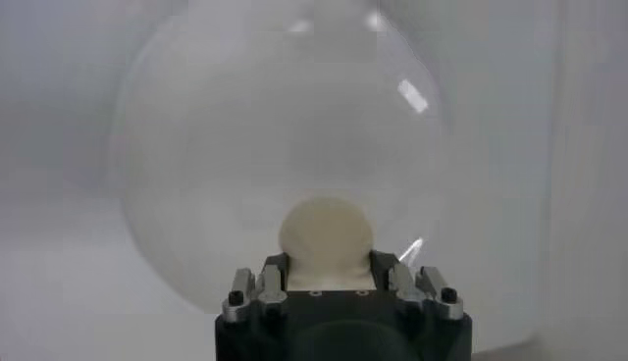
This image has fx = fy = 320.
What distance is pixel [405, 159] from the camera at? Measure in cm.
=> I'd say 32.9 centimeters.
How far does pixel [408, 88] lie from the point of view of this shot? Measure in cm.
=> Roughly 31.2 centimeters.
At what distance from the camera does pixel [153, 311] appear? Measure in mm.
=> Somewhere near 285 millimeters.
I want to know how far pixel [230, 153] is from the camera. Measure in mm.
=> That's 286 millimeters.
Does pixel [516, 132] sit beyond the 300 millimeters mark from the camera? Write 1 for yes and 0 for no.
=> 1
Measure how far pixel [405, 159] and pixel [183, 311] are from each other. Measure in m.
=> It's about 0.256 meters.
